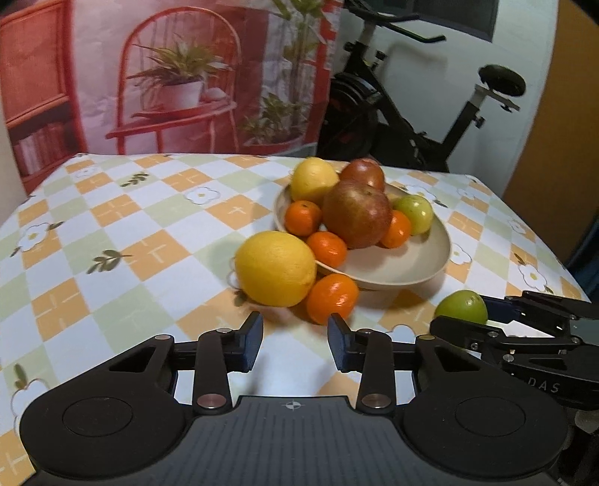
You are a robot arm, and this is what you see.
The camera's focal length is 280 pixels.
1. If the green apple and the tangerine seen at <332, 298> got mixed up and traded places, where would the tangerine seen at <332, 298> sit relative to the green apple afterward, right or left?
Right.
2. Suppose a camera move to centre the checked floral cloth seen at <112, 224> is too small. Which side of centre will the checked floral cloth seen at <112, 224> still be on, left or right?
Left.
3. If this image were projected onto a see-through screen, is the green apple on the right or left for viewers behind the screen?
Left.
